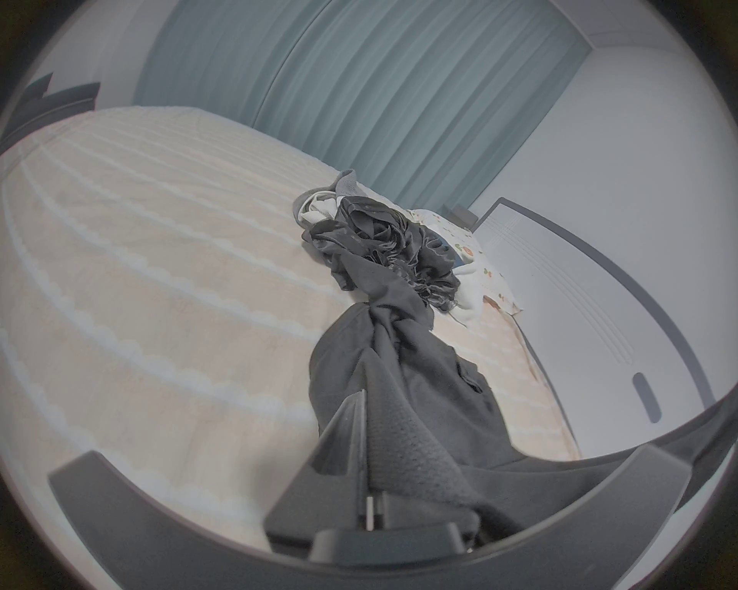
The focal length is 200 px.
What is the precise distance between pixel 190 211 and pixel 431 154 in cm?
150.5

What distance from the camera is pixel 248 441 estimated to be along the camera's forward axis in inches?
4.02

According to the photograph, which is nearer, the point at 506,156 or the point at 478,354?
the point at 478,354

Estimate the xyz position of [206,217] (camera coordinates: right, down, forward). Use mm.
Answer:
(-217, -103, 213)

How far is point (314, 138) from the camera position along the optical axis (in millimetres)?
1132

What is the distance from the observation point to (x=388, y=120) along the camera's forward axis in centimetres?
105.7

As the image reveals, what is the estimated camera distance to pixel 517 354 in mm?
517

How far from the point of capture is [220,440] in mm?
92

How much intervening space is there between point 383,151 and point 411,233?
119.3 cm

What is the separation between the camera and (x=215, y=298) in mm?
157

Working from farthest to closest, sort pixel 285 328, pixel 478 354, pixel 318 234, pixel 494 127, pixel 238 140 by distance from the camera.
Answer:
pixel 494 127, pixel 238 140, pixel 478 354, pixel 318 234, pixel 285 328

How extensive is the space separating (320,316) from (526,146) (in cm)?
180.9

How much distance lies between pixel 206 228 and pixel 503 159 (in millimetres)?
1810

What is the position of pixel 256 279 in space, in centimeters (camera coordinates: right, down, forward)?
(-12.2, -1.6, 20.1)

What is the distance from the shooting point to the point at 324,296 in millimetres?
246

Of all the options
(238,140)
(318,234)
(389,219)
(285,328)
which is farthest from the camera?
(238,140)

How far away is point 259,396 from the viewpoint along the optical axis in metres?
0.128

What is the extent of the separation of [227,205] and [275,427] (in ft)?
1.017

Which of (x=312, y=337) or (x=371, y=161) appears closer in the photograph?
(x=312, y=337)

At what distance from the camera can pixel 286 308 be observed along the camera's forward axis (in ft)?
0.655

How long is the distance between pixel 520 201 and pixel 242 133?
1.483 metres

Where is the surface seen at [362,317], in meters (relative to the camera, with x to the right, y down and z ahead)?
(-0.007, 0.027, 0.225)

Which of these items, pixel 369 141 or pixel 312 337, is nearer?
pixel 312 337
